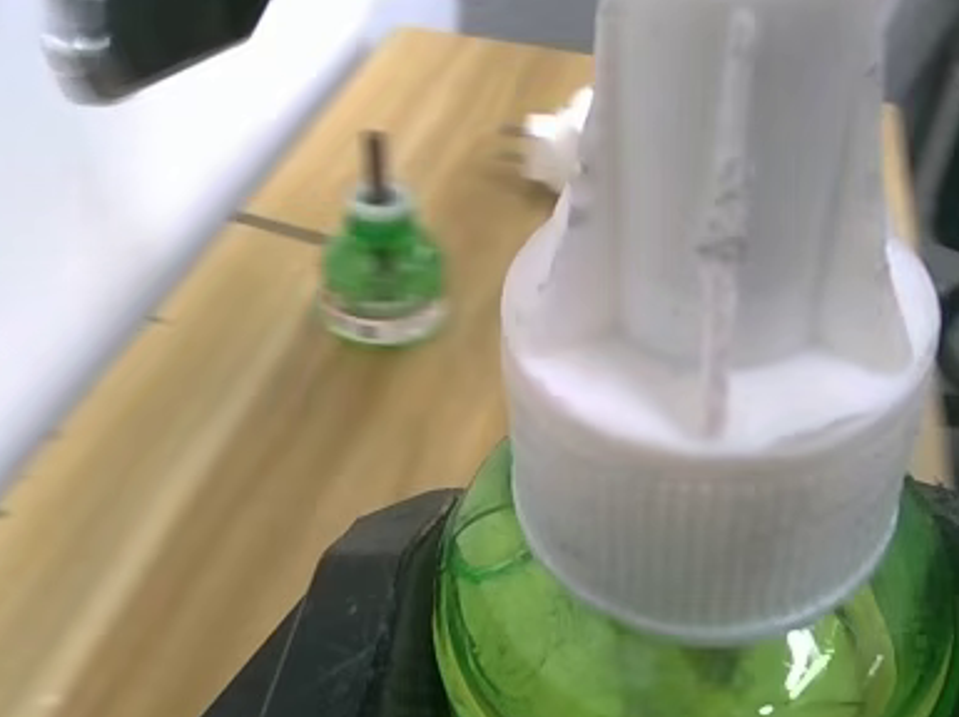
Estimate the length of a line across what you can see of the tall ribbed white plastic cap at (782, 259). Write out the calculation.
Real size ≈ 2.4 cm
Endpoints: (559, 205), (936, 297)
Apparent size = √((936 − 559)² + (297 − 205)²) = 388 px
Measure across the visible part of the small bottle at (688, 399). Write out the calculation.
Real size ≈ 2.6 cm
Endpoints: (509, 413), (929, 381)
Apparent size = √((929 − 509)² + (413 − 381)²) = 421 px
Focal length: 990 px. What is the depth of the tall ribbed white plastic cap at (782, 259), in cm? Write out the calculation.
Depth = focal length × real size ÷ apparent size = 990 × 2.4 ÷ 388 = 6.1 cm
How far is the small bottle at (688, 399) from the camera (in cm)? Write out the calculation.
Depth = focal length × real size ÷ apparent size = 990 × 2.6 ÷ 421 = 6.1 cm
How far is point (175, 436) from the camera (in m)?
0.315
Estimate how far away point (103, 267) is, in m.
0.346
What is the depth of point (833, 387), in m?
0.057
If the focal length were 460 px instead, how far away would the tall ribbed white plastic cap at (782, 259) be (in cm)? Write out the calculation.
Depth = focal length × real size ÷ apparent size = 460 × 2.4 ÷ 388 = 2.8 cm
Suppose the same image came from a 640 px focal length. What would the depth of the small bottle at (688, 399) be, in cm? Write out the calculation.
Depth = focal length × real size ÷ apparent size = 640 × 2.6 ÷ 421 = 4.0 cm
